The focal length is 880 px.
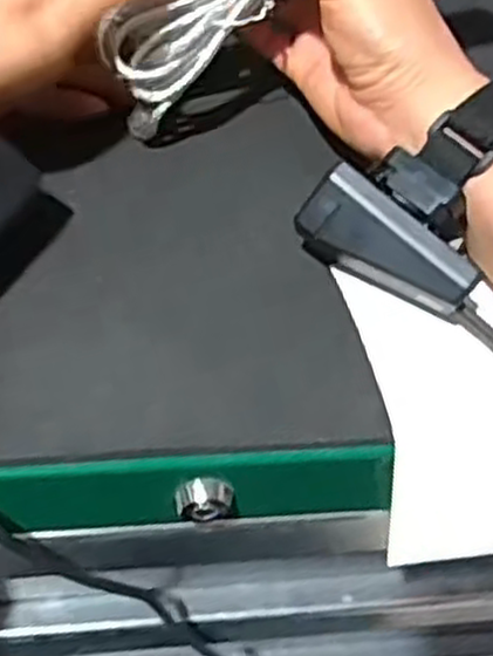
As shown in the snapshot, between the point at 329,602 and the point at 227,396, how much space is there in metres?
0.170

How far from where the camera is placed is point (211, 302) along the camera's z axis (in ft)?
1.131

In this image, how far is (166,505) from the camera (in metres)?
0.319

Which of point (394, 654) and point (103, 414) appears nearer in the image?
point (103, 414)

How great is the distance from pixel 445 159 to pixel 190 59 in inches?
4.71

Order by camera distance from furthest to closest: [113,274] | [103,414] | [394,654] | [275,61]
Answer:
1. [394,654]
2. [275,61]
3. [113,274]
4. [103,414]

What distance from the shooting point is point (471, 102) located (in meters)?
0.341

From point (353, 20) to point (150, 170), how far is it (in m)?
0.111

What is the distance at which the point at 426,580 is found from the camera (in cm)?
45.1

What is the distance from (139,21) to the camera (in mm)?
376

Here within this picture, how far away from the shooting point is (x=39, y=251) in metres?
0.352

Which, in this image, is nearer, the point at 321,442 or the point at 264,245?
the point at 321,442

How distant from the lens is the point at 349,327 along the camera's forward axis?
0.342m

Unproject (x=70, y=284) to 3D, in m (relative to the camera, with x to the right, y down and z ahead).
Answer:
(-0.069, -0.017, 0.344)

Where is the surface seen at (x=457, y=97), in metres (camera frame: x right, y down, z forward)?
(0.082, -0.090, 0.344)

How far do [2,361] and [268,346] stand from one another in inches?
3.85

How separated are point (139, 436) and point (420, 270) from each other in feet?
0.390

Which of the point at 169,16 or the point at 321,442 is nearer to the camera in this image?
the point at 321,442

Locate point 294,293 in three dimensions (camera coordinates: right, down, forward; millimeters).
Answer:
(19, -14, 351)

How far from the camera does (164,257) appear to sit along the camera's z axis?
360 mm

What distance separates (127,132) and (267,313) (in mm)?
123

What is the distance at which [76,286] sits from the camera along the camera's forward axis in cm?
34.4

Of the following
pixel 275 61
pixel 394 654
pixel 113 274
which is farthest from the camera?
pixel 394 654
